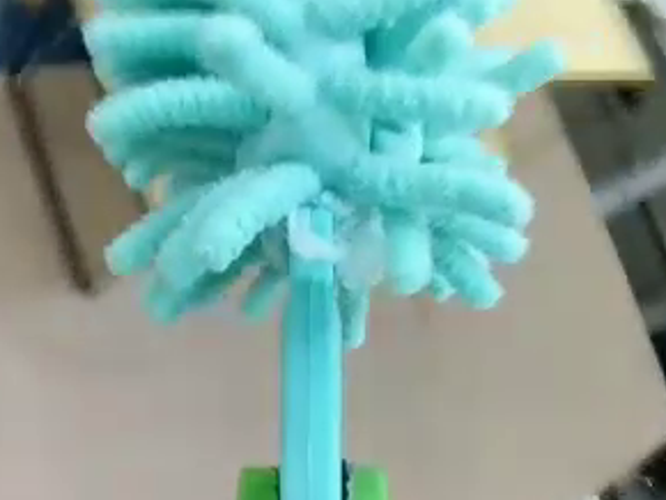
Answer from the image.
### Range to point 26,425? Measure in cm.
60.3cm

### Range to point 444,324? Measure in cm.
90.8cm

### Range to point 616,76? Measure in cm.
63.5cm

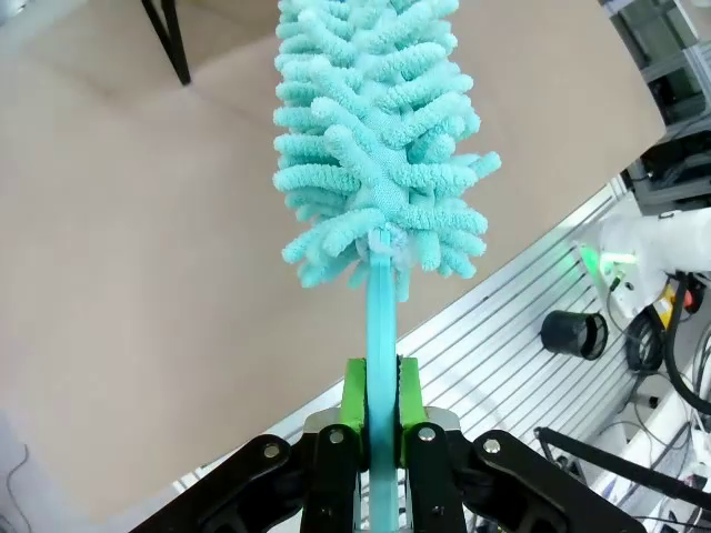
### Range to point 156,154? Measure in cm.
39.7cm

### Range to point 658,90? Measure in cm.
159.5cm

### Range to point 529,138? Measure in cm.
51.9cm

